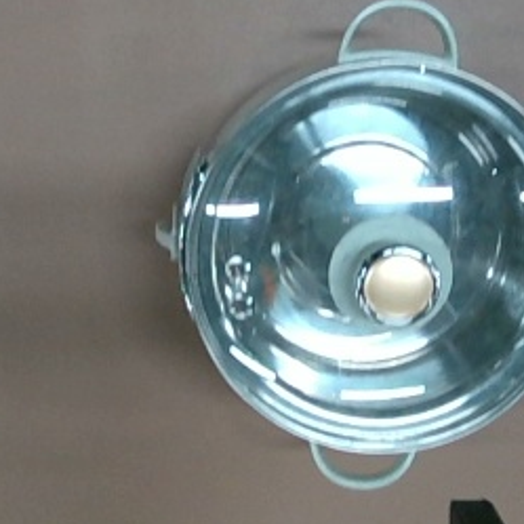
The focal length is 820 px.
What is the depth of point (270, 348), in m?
0.525
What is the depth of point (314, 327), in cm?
56.3
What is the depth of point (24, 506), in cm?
65.8
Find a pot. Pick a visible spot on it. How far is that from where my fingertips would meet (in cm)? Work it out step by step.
Where the fingertips would meet: at (210, 516), depth ≈ 16.4 cm
Pot: at (373, 236), depth ≈ 45.2 cm
Ahead = object depth − fingertip depth = 45.2 − 16.4 = 28.8 cm
Right of the fingertips ≈ 7.1 cm
Down from the fingertips ≈ -5.1 cm
Total distance = √(ahead² + right² + down²) = √(28.8² + 7.1² + (-5.1)²) = 30.1 cm
